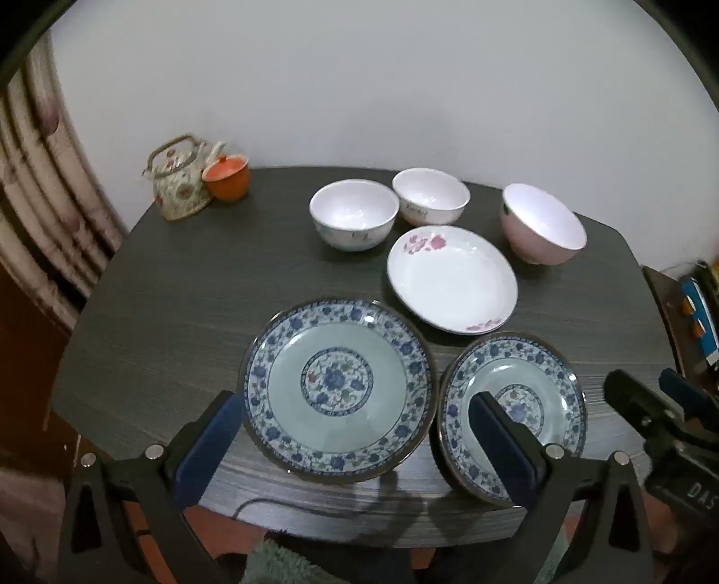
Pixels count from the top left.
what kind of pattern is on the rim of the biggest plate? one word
Floral

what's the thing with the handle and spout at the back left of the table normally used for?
It's normally used for brewing and pouring tea.

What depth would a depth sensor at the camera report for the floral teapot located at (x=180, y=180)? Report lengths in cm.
About 39.0 centimeters

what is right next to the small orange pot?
A teapot is right next to the orange pot.

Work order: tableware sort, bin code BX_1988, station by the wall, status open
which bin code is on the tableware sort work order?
The bin code is BX_1988.

